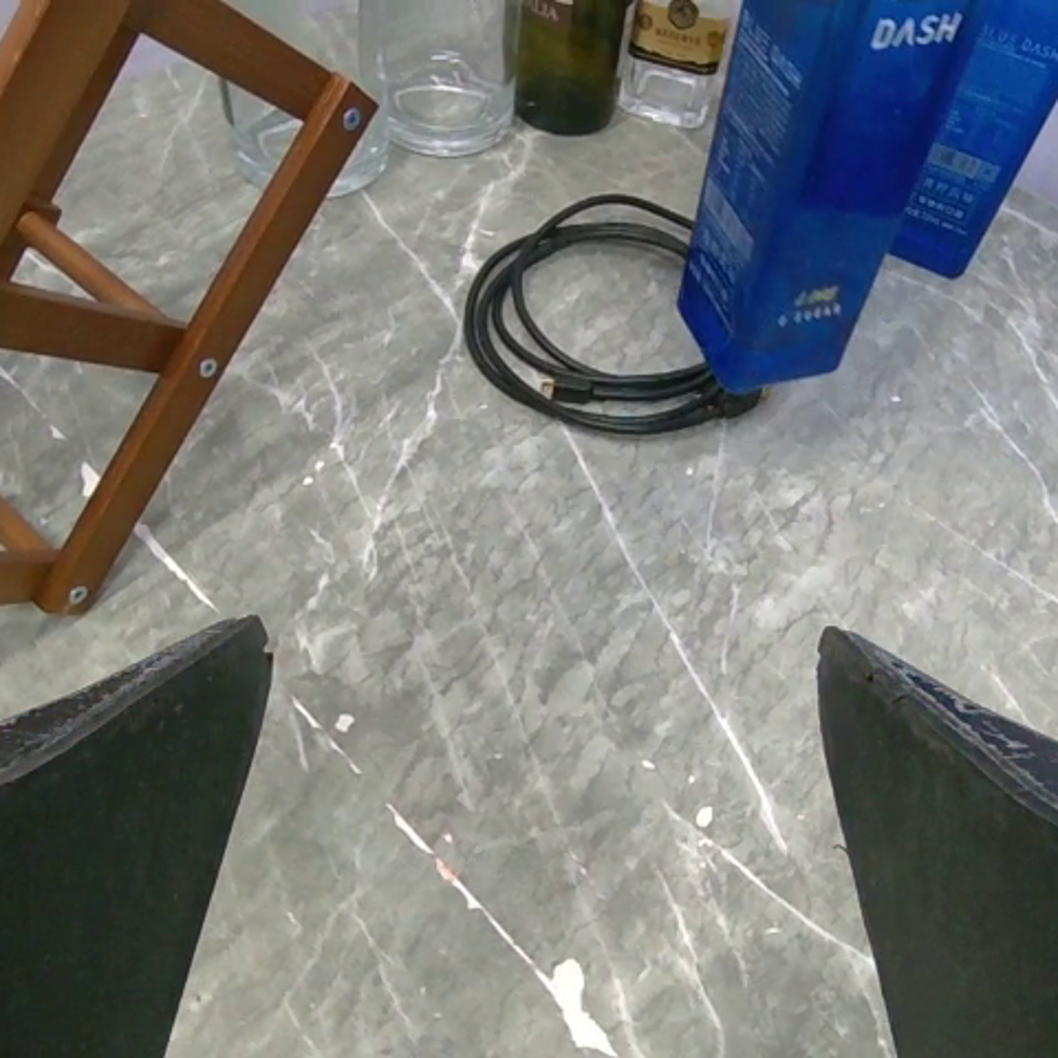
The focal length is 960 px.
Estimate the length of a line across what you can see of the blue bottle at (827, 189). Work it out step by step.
Real size: about 7.6 cm
Edge pixels: (707, 164), (903, 206)
Apparent size = sqrt((903 - 707)^2 + (206 - 164)^2) = 200 px
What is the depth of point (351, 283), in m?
0.516
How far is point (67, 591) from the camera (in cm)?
36.4
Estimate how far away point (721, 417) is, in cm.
48.9
